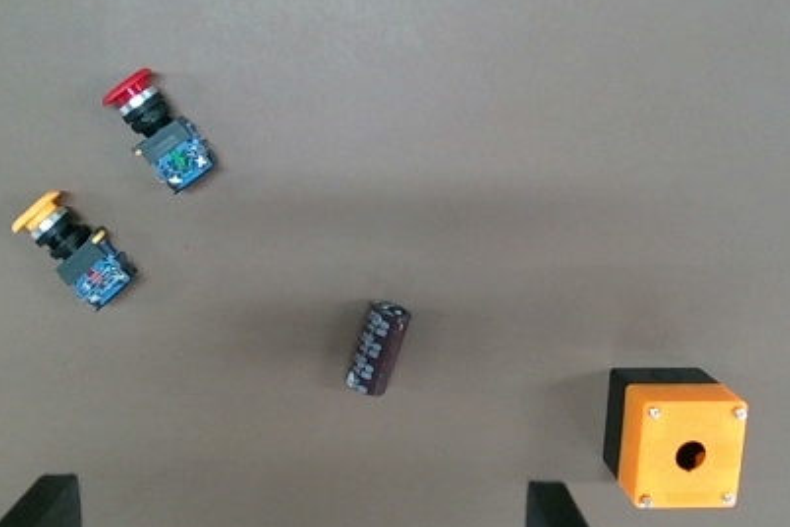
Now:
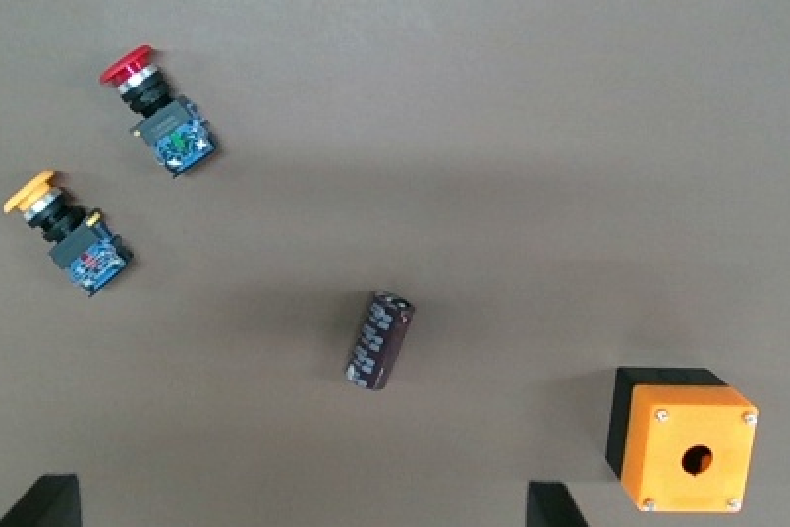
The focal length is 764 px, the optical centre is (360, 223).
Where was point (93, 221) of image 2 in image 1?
[98, 238]
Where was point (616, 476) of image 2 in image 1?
[613, 475]
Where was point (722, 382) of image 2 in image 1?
[712, 380]
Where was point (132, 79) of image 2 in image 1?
[133, 101]
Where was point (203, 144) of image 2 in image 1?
[202, 161]
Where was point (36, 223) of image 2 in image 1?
[43, 241]
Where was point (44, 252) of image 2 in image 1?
[51, 270]
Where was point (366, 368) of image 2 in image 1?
[365, 375]
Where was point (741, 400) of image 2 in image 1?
[732, 396]
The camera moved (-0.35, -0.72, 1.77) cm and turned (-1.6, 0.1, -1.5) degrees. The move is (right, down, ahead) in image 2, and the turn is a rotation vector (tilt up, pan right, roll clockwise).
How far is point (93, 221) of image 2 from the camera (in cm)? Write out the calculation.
Match in image 1: (98, 238)
Lens distortion: small
With the camera's turn undone = (98, 238) rotated by (1.6, -0.1, 1.5) degrees = (96, 210)
Parallax in y = 210 − 221 = -11 px
Pixels from centre = 210 − 223 = -13 px
Depth = (focal length × move down − pixels from centre × move ahead) / parallax = (764 × (-0.72) − (-13) × 1.77) / (-11) = (-550.08 − (-23.01)) / (-11) = -527.07 / (-11) = 47.9 cm
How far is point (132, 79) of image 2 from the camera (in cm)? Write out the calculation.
Match in image 1: (133, 101)
Lens distortion: small
With the camera's turn undone = (133, 101) rotated by (1.6, -0.1, 1.5) degrees = (134, 73)
Parallax in y = 73 − 79 = -6 px, too small to triangulate
Depth ≈ 46.4 cm
